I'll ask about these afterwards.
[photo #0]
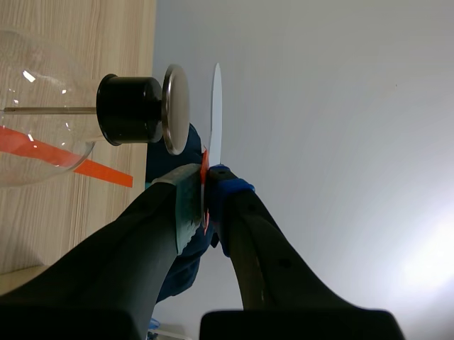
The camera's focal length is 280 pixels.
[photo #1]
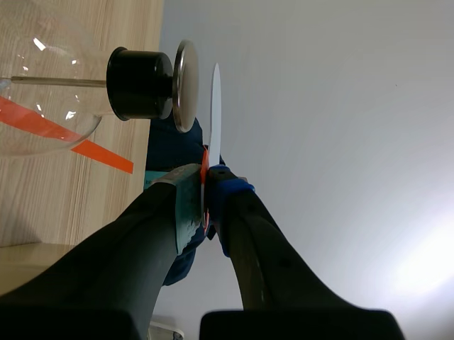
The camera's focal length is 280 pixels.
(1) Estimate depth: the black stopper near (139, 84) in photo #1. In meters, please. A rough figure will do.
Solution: ~0.14 m
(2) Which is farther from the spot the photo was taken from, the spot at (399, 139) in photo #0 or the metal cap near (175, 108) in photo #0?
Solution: the spot at (399, 139) in photo #0
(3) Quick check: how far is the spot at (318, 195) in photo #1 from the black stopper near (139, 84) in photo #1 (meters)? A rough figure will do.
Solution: ~1.15 m
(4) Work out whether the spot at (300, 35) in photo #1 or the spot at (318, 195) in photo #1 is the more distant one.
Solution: the spot at (318, 195) in photo #1
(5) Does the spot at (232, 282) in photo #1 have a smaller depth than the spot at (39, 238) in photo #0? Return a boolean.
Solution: false
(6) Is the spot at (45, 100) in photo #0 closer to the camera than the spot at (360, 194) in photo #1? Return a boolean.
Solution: true
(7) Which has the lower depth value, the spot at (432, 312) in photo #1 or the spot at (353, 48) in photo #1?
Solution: the spot at (353, 48) in photo #1
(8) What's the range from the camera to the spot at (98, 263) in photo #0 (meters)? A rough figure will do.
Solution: ~0.06 m
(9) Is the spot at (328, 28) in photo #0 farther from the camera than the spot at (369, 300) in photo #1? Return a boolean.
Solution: false
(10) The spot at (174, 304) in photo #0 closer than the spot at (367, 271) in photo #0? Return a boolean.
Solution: false
